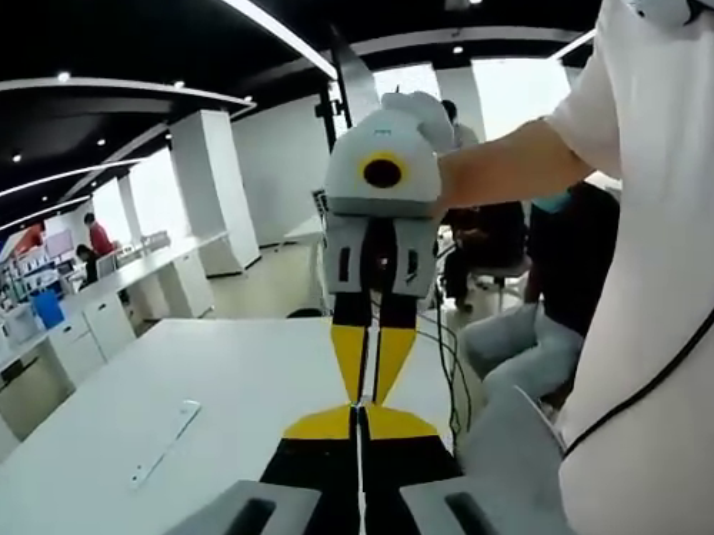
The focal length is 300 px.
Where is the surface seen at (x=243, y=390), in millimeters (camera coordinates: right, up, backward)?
(-282, -307, -672)

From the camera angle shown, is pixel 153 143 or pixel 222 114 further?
pixel 153 143

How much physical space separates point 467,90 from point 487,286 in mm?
3335

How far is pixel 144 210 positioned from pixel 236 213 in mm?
2313

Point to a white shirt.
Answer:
[690,294]

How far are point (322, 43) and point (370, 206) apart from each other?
154.90 inches

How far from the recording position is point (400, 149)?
166mm

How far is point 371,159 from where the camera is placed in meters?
0.17

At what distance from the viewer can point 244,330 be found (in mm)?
985

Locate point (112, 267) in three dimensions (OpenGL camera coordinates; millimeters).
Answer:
(-3333, -11, -3114)

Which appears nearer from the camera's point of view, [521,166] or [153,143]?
[521,166]

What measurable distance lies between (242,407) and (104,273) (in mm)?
3920

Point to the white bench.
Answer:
(103, 421)

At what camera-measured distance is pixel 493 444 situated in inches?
13.32

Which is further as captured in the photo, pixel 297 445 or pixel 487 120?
pixel 487 120

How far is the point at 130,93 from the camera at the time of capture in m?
2.43

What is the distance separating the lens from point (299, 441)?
0.08 m

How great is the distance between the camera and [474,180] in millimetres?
289

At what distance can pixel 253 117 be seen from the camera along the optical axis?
4.62 metres
